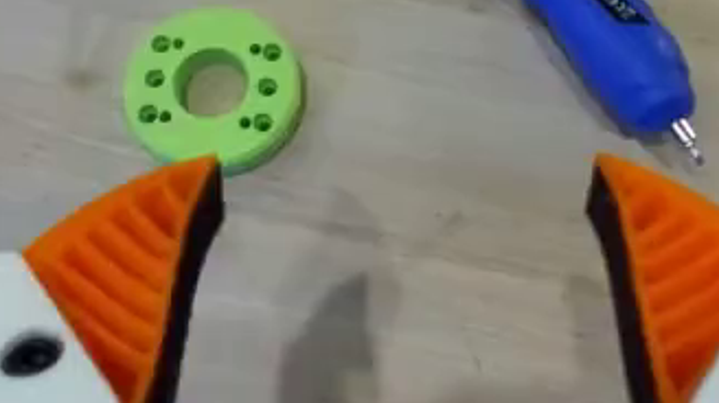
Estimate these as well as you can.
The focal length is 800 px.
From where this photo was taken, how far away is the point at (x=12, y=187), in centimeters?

41.7

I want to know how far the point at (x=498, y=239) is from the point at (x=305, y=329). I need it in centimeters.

10.9

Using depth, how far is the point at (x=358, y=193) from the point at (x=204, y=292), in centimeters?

9.2

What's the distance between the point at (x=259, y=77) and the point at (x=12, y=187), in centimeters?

14.0

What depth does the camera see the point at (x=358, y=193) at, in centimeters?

42.0

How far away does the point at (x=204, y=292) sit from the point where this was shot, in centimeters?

41.3

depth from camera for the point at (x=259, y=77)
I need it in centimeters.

40.2

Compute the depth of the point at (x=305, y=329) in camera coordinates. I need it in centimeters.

41.4

